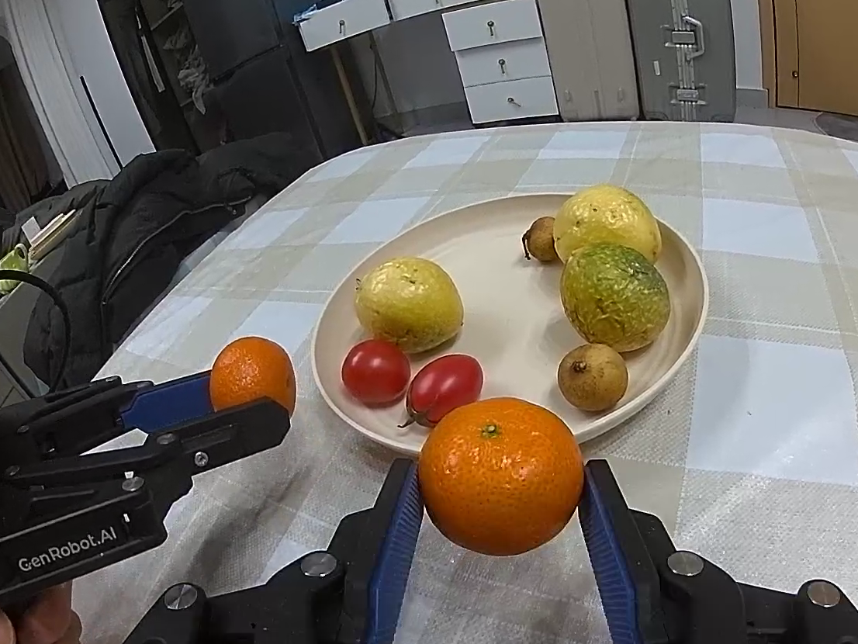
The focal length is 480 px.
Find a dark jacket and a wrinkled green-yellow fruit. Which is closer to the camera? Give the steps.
Dark jacket: pixel (129, 236), depth ≈ 63.5 cm
Wrinkled green-yellow fruit: pixel (409, 302), depth ≈ 22.1 cm
Depths: 22.1 < 63.5
Answer: wrinkled green-yellow fruit
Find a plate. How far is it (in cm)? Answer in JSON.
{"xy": [517, 330], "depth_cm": 25.0}
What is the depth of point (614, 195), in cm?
22.8
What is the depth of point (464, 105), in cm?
250.7
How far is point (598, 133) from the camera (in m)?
0.462
